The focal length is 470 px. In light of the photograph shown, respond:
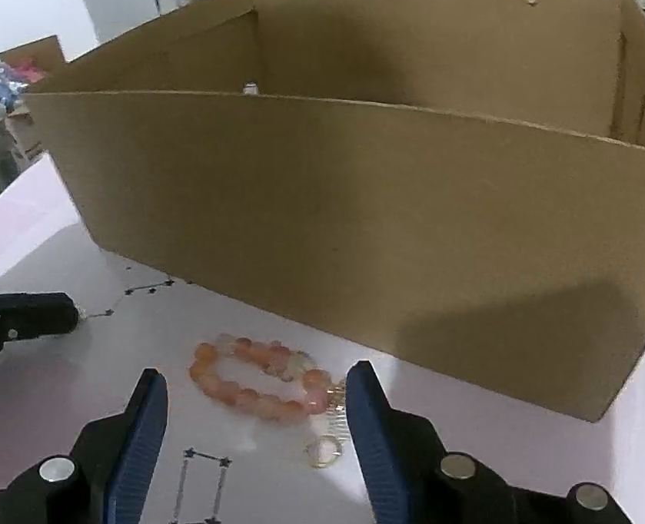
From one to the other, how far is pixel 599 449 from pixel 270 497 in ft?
0.41

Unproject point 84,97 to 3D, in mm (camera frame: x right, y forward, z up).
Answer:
(-100, 176, 72)

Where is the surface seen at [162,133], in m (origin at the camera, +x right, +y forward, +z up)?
(-0.059, 0.166, 0.049)

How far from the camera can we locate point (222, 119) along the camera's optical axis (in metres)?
0.15

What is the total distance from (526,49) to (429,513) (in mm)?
289

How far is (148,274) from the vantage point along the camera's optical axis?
256 millimetres

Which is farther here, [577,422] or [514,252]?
[577,422]

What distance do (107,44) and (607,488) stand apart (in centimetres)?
33.9

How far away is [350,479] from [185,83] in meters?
0.28

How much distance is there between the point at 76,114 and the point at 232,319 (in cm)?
12.3

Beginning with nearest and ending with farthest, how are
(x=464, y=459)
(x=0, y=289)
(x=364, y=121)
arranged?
(x=464, y=459), (x=364, y=121), (x=0, y=289)

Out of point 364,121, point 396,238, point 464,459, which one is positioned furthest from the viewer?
point 396,238

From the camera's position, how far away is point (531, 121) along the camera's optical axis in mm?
296

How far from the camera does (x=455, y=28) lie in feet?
0.92

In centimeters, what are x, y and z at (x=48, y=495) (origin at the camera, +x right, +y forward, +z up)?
(-4.4, 6.2, -4.0)

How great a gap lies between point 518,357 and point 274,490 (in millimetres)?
98

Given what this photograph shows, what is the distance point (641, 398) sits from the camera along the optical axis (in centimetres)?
15.7

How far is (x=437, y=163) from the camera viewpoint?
119 millimetres

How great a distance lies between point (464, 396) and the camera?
175 millimetres

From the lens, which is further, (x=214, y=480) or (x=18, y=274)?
(x=18, y=274)

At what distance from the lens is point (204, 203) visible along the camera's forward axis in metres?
0.19

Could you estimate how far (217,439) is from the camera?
17.4 cm
